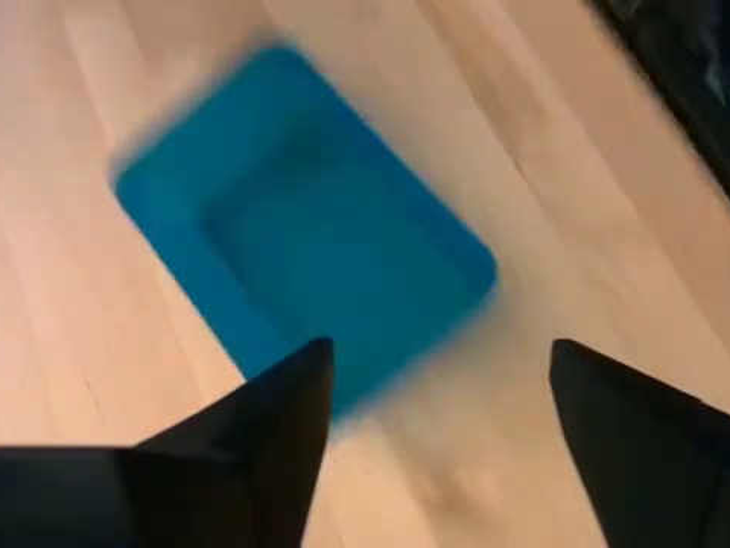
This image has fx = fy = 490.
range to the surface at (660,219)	27.8 cm
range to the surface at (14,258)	35.2 cm
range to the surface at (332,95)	27.0 cm
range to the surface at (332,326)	30.0 cm
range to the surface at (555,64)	30.7 cm
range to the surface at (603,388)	7.9 cm
